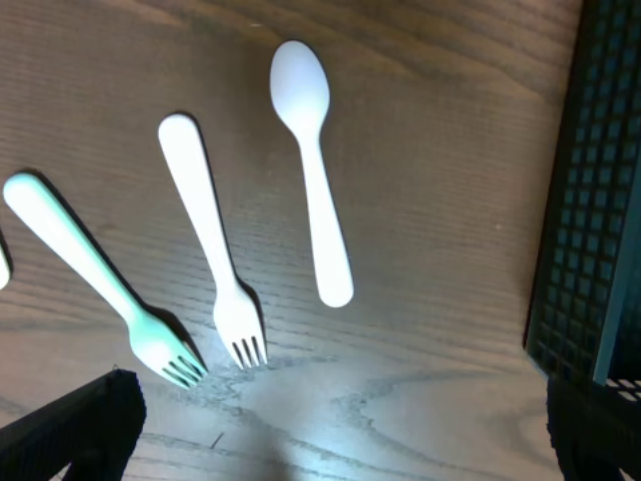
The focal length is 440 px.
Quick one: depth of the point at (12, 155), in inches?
around 10.0 inches
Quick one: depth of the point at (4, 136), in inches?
around 9.9 inches
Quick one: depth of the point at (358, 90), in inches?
around 10.3 inches
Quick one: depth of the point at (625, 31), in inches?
around 8.6 inches
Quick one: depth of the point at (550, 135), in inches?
around 10.8 inches
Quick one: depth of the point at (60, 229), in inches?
around 10.1 inches
